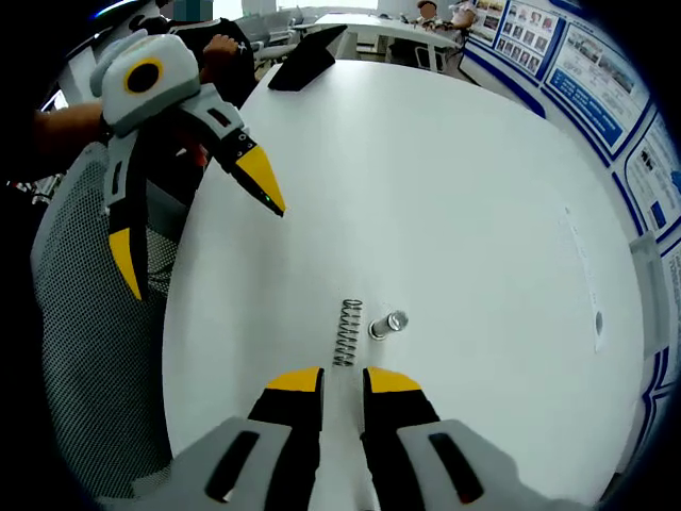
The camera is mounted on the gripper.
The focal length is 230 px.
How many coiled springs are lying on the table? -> There is one coiled spring on the table.
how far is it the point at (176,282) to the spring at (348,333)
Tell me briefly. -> ~0.174 metres
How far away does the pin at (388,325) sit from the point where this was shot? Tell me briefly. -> Maybe 0.114 metres.
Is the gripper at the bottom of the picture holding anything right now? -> No, nothing is between its fingers.
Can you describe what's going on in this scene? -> A gripper with yellow-tipped fingers points at a white table where a coiled metal spring lies beside a small shiny metal cylinder. A second, similar gripper is held up at the left above a grey mesh surface. Behind the table are people, chairs and more tables, with blue and white posters along the right.
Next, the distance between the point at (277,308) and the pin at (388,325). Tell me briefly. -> approx 0.098 metres
